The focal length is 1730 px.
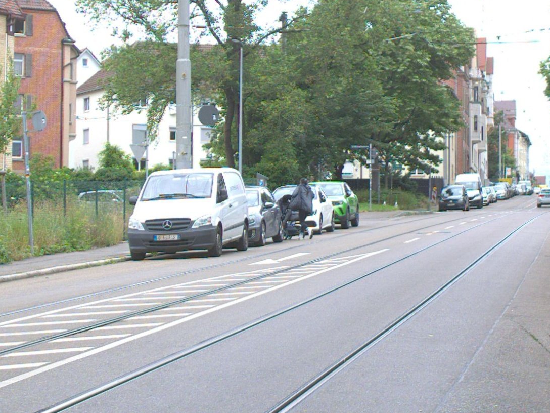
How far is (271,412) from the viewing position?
11.1m

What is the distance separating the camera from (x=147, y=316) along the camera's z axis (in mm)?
19392

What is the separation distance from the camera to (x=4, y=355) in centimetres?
1495

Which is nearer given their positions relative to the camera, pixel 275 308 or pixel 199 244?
pixel 275 308

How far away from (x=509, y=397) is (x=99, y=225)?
2743 cm

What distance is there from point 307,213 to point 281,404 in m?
33.6

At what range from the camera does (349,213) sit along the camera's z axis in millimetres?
51862

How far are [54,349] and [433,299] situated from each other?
737 cm

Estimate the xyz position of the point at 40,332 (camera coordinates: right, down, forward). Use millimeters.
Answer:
(-2337, 1247, 17230)

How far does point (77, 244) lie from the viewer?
1445 inches

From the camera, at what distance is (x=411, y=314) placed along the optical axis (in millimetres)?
19383

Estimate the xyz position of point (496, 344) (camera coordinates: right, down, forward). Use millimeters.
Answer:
(2082, 1286, 16348)

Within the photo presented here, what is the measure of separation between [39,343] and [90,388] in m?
3.64

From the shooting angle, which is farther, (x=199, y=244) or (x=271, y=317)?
(x=199, y=244)

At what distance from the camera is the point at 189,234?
3521 cm

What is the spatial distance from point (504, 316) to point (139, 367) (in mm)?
6773

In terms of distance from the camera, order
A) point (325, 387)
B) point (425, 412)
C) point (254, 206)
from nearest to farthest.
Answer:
point (425, 412) < point (325, 387) < point (254, 206)

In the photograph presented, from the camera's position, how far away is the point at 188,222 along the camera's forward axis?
3529 centimetres

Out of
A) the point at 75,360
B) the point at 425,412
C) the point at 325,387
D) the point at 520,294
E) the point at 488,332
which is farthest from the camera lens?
the point at 520,294

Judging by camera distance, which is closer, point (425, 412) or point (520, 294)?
point (425, 412)

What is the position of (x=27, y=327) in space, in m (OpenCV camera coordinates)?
(-2.56, 1.23, 17.82)

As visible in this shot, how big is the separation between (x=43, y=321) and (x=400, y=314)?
397 centimetres

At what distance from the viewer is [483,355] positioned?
1508 cm
